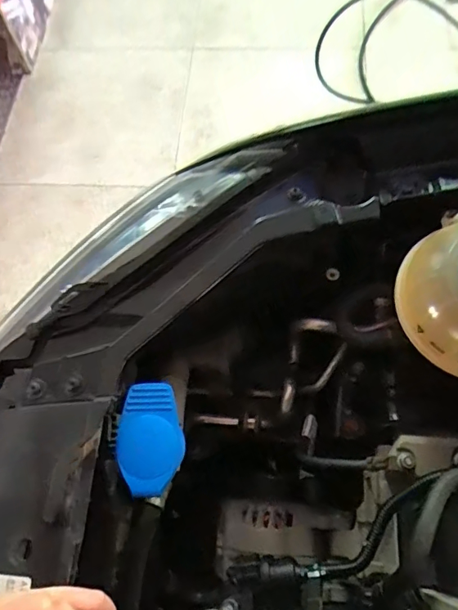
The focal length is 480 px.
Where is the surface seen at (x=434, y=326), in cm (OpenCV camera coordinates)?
(18.4, 1.9, 43.2)

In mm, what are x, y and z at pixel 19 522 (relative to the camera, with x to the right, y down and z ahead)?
(-178, 185, 410)

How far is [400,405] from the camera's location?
513mm

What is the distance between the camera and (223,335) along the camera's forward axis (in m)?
0.614

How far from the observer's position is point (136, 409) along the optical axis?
45.4 centimetres

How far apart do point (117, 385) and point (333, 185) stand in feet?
0.984

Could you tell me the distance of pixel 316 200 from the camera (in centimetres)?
51.0

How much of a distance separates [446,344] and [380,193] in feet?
0.551

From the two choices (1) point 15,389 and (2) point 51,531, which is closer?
(2) point 51,531

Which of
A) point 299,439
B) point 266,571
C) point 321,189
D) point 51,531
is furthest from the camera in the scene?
point 299,439

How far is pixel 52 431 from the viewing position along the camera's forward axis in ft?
1.425

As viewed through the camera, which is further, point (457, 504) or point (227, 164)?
point (227, 164)

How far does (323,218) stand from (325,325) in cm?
13.6

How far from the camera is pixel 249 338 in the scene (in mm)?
650

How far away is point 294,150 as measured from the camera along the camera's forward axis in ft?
1.743

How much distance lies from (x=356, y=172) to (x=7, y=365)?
420 mm

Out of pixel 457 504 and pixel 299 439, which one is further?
pixel 299 439

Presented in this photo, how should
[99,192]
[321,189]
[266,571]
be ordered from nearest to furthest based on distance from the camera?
[266,571], [321,189], [99,192]

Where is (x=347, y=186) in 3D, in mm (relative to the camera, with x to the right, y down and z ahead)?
(124, -125, 508)

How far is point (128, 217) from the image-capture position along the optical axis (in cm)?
54.0

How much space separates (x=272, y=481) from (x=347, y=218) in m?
0.374

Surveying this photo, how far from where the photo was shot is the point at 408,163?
1.627ft

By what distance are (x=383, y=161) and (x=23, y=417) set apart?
0.440 m
